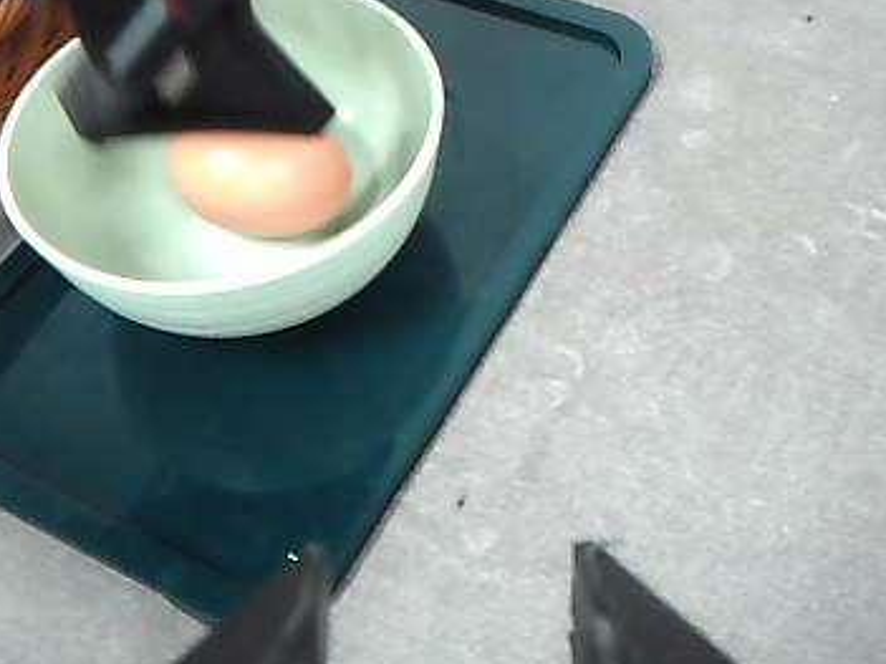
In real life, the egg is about 5.5 cm long.
